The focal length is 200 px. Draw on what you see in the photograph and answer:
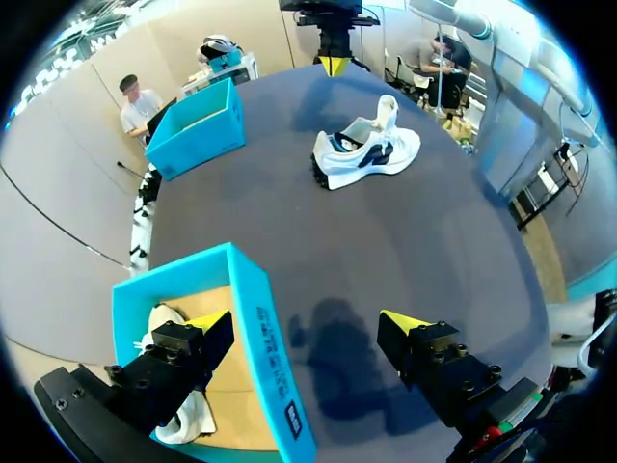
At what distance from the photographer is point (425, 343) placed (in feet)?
0.207

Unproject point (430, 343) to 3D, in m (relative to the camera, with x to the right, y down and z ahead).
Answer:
(0.050, 0.043, 0.062)

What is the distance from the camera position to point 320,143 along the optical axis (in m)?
0.361

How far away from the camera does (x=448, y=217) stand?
0.370m

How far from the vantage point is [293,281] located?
364mm

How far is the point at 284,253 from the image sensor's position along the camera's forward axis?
0.390 metres

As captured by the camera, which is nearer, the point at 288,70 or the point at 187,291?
the point at 187,291

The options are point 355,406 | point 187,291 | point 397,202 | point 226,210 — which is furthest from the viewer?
point 226,210

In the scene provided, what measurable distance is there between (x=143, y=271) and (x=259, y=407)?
1.706 meters

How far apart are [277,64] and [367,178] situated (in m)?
2.361

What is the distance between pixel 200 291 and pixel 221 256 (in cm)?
16.8

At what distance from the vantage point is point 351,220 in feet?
1.313

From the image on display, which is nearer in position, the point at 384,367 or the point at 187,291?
the point at 384,367

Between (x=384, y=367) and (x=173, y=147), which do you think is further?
(x=173, y=147)

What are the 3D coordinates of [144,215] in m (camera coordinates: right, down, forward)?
(-1.678, -0.215, 1.608)

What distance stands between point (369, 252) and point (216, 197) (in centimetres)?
39.2

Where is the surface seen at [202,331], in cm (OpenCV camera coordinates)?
(-4.2, 3.9, 6.9)

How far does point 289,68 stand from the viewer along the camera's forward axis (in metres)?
1.827

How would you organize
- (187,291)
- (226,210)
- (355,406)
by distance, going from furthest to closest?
(226,210) → (187,291) → (355,406)

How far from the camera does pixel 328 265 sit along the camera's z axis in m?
0.367

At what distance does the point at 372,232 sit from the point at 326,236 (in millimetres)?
91

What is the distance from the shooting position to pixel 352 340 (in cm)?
30.4

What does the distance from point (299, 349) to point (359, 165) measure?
37.2 cm
